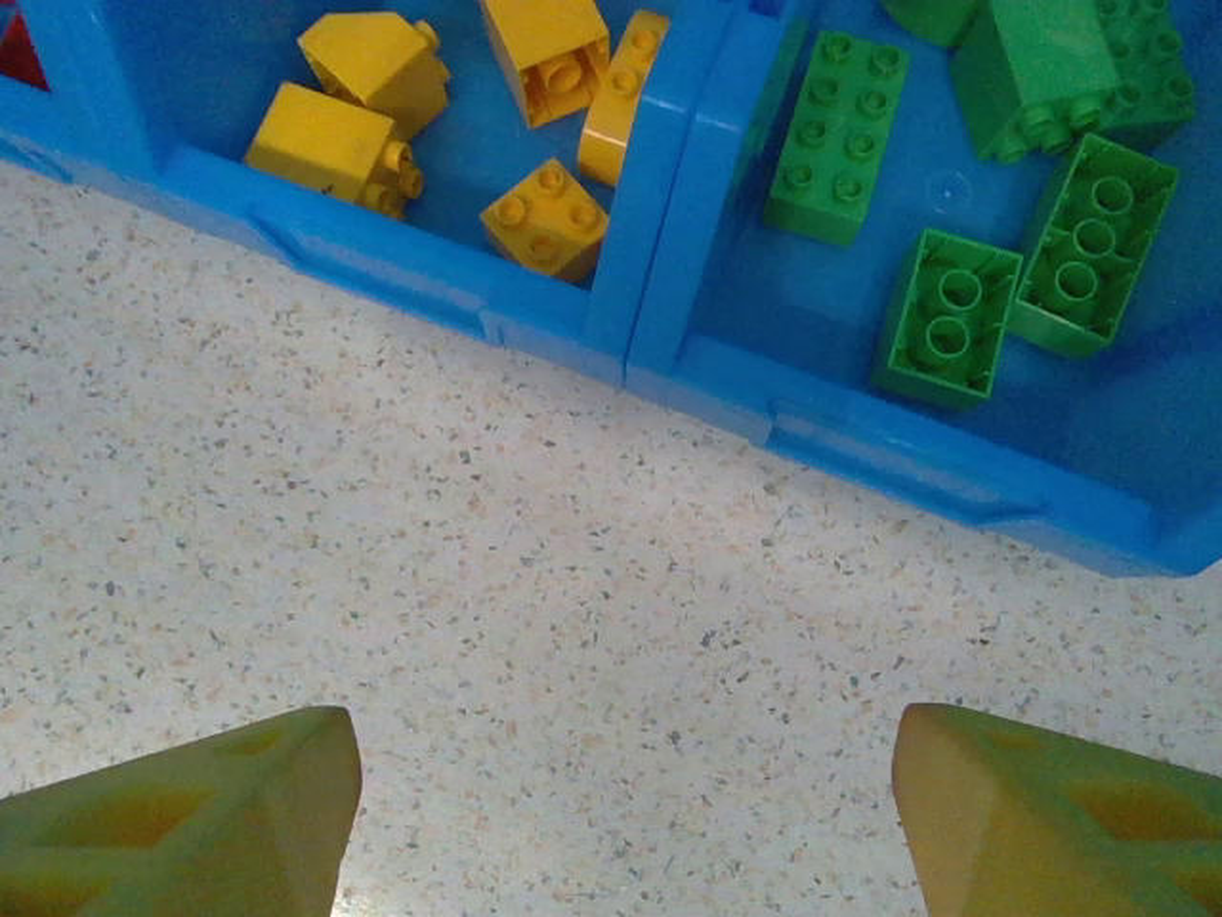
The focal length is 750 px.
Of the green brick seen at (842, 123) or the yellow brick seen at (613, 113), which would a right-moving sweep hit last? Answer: the green brick
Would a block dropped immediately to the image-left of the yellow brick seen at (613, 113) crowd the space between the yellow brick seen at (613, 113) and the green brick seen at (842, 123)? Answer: no
